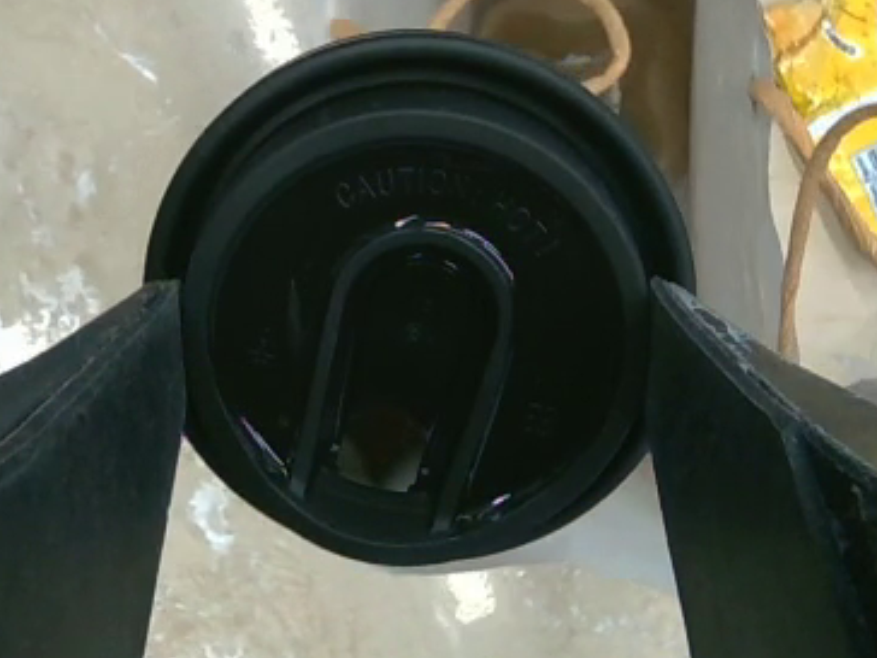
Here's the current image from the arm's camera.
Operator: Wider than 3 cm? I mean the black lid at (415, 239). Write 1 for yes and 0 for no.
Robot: 1
